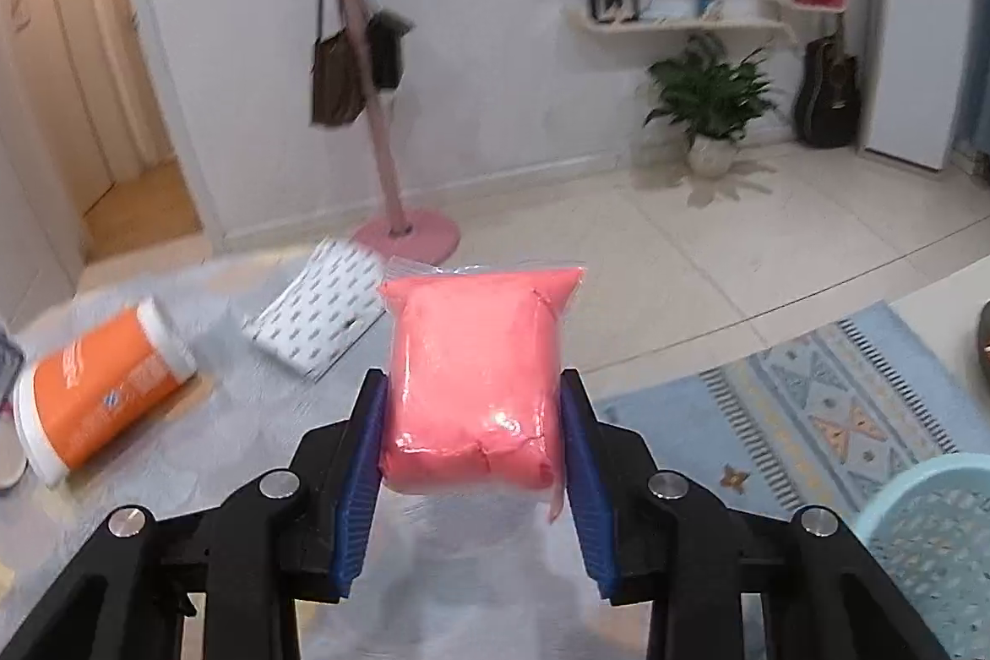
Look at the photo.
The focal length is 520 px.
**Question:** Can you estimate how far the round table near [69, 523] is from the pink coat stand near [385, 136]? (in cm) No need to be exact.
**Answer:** 140 centimeters

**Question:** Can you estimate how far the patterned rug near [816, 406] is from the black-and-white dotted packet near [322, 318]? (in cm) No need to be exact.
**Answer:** 63 centimeters

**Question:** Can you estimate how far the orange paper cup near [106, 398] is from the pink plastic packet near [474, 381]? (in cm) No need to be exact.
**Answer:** 23 centimeters

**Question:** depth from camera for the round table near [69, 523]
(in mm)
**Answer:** 192 millimeters

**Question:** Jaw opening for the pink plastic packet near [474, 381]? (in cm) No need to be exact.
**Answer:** 4 centimeters

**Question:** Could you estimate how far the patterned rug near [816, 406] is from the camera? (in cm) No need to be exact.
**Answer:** 57 centimeters

